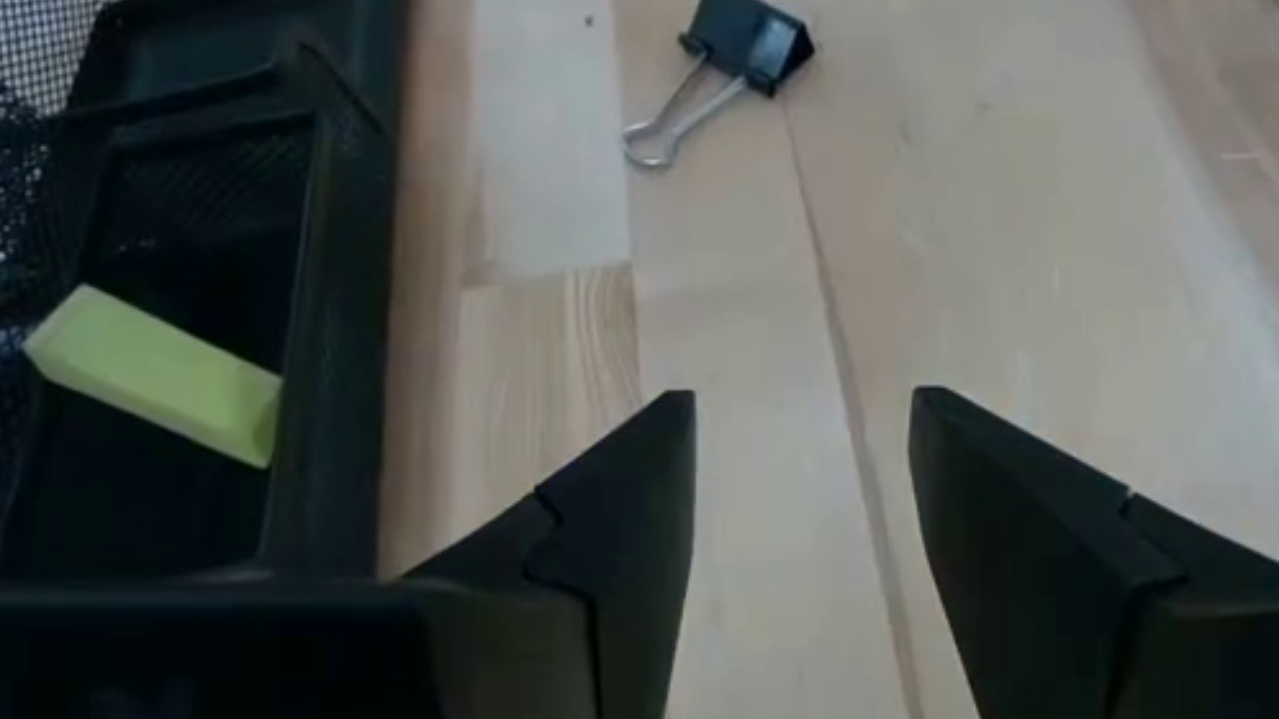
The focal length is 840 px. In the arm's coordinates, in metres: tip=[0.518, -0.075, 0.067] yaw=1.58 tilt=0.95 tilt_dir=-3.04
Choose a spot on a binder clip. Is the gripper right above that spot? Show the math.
Binder clip: at (746, 37)
Going straight down, the gripper lands at: (829, 569)
Offset right in the image ≈ -0.013 m
Offset up in the image ≈ 0.136 m
Image right, in the arm's axes = (cos(yaw), sin(yaw)) = (cos(1.58), sin(1.58)) = (-0.009, 1.000)
Image up, in the arm's axes = (-sin(yaw), cos(yaw)) = (-1.000, -0.009)
Move = offset right · image right + offset up · image up = -0.013 · (-0.009, 1.000) + 0.136 · (-1.000, -0.009) = (-0.136, -0.014) m
Target = tip + move = (0.518, -0.075) + (-0.136, -0.014) = (0.382, -0.089) m
Length of the move = √((-0.136)² + (-0.014)²) = 0.137 m
Lined up (within 0.02 m)? 0.137 ≥ 0.02, so no
